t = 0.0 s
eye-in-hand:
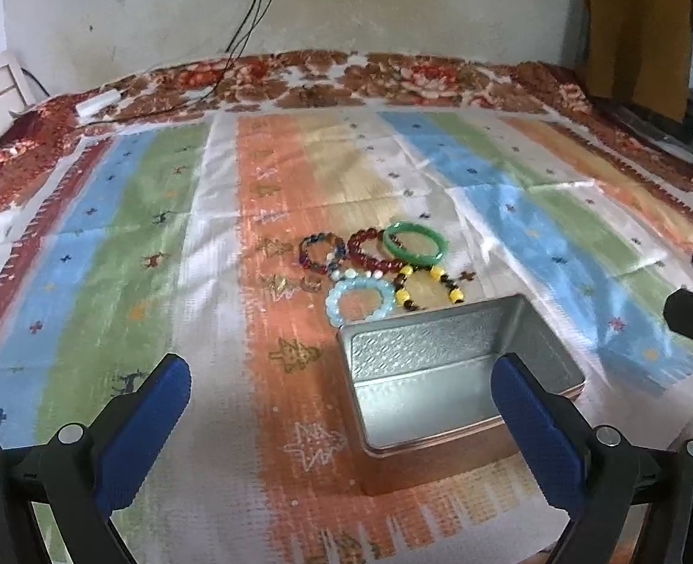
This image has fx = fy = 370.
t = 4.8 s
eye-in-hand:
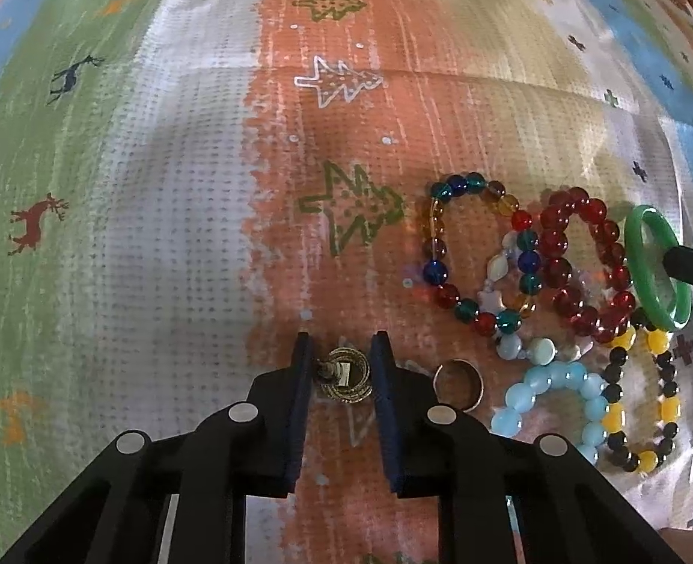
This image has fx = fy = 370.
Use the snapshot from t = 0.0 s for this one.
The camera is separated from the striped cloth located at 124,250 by 38.2 cm.
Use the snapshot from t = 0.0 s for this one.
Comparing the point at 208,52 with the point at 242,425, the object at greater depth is the point at 208,52.
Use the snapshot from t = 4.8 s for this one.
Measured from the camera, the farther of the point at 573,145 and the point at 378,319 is the point at 573,145.
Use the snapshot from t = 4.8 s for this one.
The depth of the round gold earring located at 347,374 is 12.2 cm.
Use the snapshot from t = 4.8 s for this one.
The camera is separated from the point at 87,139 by 12.7 cm.
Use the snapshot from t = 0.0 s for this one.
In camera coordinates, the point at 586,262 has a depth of 39.9 cm.
